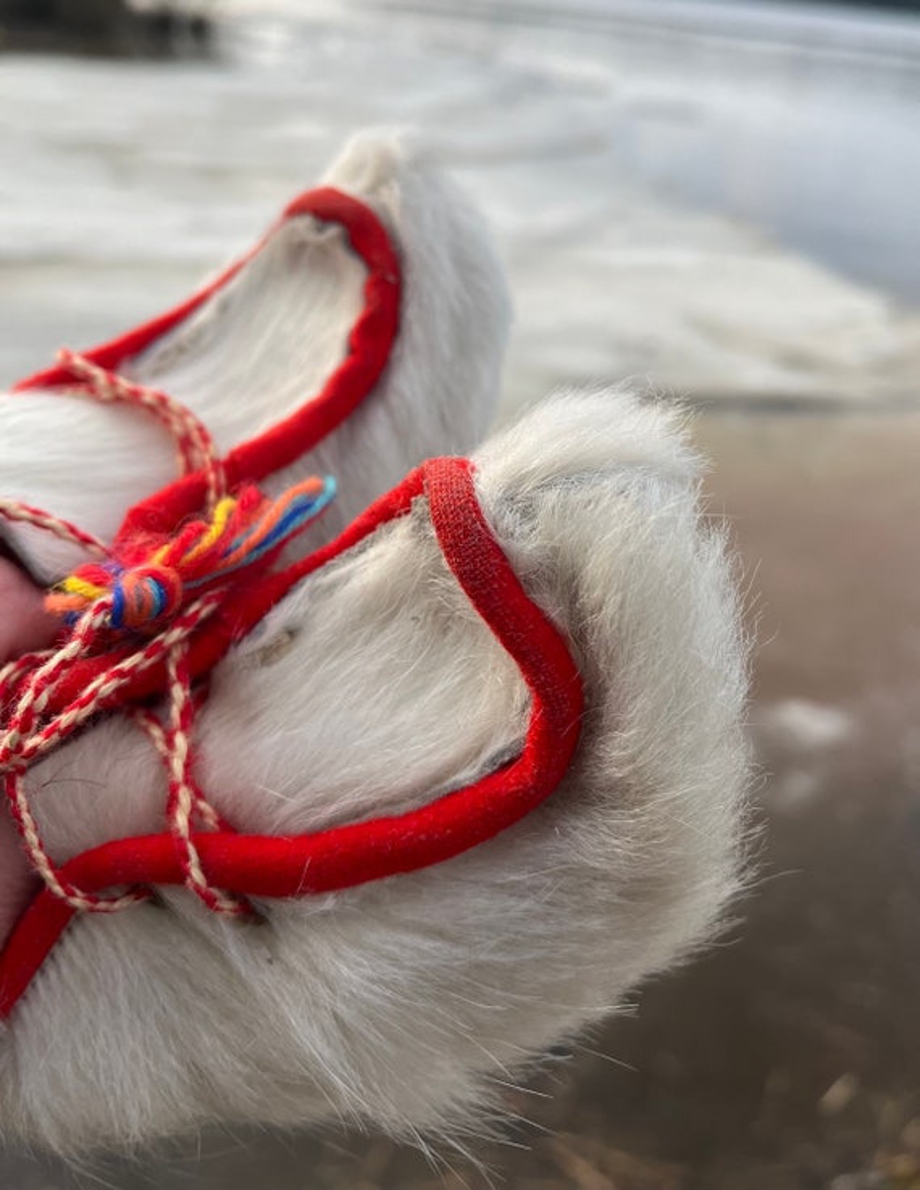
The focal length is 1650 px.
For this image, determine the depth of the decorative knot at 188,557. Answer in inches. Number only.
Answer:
8.7
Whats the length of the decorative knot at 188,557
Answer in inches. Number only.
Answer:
1.6
